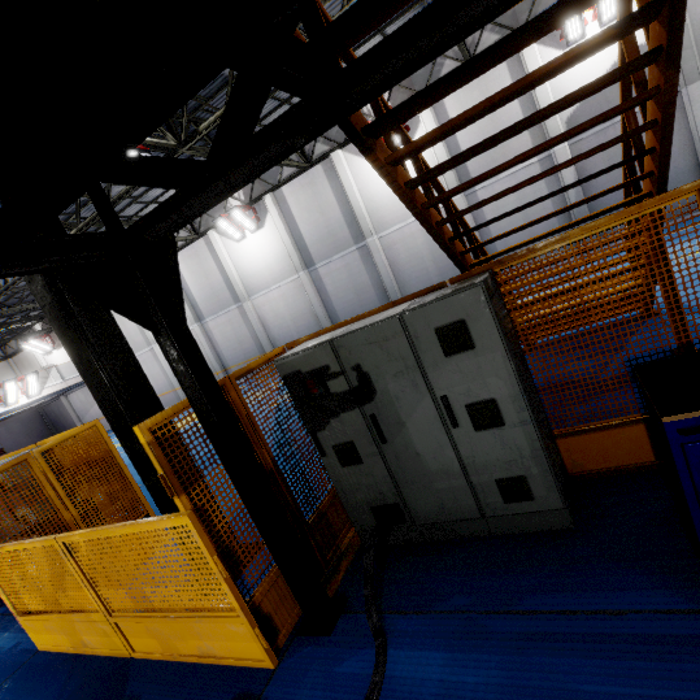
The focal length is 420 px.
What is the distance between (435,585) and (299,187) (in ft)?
62.0

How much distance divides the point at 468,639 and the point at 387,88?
137 inches

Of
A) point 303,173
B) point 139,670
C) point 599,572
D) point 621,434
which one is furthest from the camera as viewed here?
point 303,173

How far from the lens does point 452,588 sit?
10.8 ft

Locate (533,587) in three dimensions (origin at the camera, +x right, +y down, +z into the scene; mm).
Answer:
(1365, 1765, 2969)

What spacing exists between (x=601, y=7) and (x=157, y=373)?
2782 cm

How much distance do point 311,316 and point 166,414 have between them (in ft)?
59.8

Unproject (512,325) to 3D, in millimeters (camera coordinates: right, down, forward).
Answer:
(1482, -223, 3704)

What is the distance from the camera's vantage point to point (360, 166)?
59.2ft

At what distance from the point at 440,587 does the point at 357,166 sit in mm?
17721

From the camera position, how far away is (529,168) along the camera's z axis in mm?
15456

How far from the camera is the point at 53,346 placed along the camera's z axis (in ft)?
102

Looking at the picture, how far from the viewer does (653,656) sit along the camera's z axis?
2204 millimetres

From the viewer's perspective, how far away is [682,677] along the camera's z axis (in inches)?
80.9

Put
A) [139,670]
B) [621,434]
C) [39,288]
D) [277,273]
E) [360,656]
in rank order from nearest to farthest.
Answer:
[360,656] → [621,434] → [139,670] → [39,288] → [277,273]

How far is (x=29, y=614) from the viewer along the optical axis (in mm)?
5127

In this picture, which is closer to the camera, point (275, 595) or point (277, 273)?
point (275, 595)

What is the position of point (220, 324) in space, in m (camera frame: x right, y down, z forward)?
(-7.29, -1.45, 24.06)

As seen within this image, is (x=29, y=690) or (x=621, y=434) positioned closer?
(x=621, y=434)

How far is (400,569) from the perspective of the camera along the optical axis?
3.79 metres

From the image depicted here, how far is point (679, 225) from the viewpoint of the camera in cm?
1350

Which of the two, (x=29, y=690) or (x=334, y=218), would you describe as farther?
(x=334, y=218)

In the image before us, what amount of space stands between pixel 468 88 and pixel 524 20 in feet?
8.42
